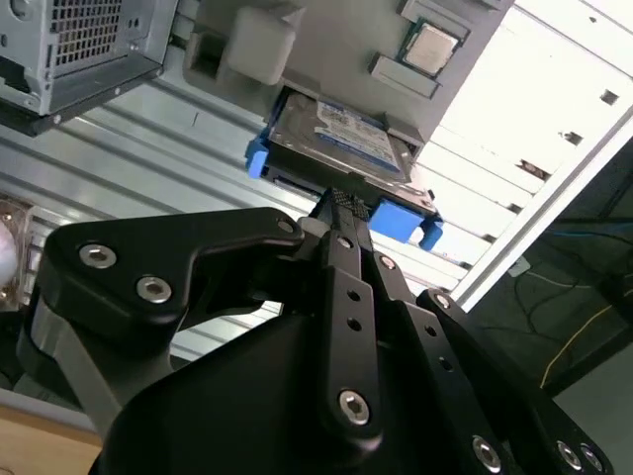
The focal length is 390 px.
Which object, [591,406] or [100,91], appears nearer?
[100,91]

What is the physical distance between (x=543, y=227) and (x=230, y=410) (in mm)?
416

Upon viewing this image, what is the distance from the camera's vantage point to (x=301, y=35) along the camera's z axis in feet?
1.009

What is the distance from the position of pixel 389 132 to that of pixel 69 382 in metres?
0.279

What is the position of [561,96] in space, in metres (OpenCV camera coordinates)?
(0.211, -0.118, 0.332)

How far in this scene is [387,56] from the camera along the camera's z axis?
30.9 cm

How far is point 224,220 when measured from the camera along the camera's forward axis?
10.4cm

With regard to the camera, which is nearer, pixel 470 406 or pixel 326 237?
pixel 470 406

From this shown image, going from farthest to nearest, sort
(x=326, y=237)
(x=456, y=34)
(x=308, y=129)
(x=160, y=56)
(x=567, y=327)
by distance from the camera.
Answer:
(x=567, y=327) > (x=160, y=56) > (x=456, y=34) > (x=308, y=129) > (x=326, y=237)

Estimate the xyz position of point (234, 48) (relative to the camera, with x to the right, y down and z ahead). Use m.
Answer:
(-0.039, -0.090, 0.188)

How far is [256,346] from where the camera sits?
79 millimetres

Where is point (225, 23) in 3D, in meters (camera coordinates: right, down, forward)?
(-0.071, -0.167, 0.307)

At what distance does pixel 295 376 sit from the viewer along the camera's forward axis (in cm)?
7.6

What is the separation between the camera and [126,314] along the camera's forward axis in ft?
0.222

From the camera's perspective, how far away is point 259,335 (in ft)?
0.270

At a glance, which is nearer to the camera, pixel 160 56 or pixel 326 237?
pixel 326 237

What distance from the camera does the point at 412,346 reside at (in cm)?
9.0

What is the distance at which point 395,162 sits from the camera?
0.845 feet

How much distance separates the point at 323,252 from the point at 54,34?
0.161 meters

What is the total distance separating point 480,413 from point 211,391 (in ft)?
0.170

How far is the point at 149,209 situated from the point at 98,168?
62 mm

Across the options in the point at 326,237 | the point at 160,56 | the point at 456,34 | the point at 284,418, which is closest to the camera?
the point at 284,418

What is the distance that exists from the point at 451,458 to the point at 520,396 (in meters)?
0.038
